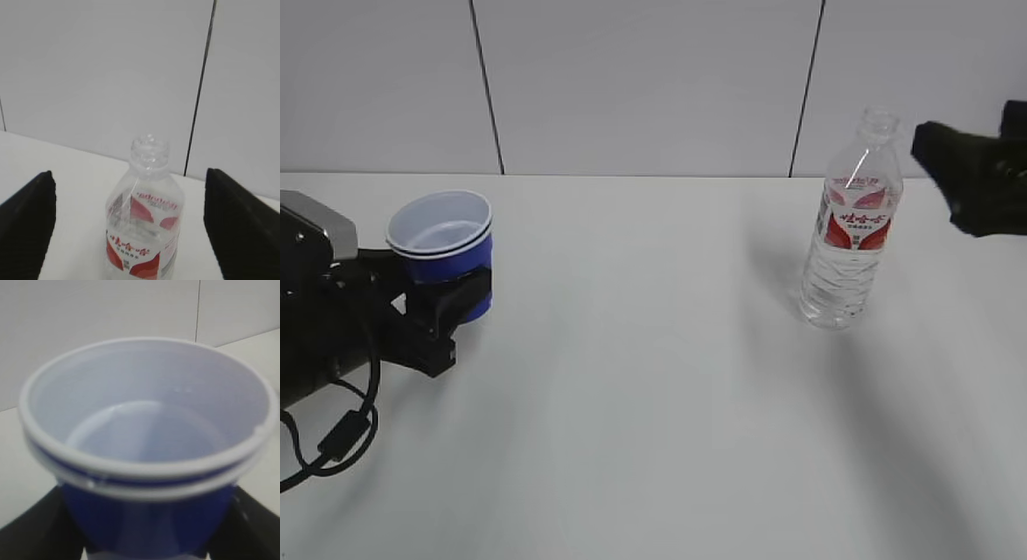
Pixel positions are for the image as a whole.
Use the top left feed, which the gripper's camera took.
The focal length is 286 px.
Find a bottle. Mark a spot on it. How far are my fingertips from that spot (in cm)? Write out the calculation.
Where the fingertips would meet: pixel (129, 189), depth ≈ 12.1 cm
Bottle: pixel (142, 221), depth ≈ 22.2 cm
Ahead = object depth − fingertip depth = 22.2 − 12.1 = 10.1 cm
Right of the fingertips ≈ 0.9 cm
Down from the fingertips ≈ 4.6 cm
Distance = √(ahead² + right² + down²) = √(10.1² + 0.9² + 4.6²) = 11.1 cm
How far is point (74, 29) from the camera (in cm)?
46.8
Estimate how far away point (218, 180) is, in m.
0.103
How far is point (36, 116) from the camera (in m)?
0.592
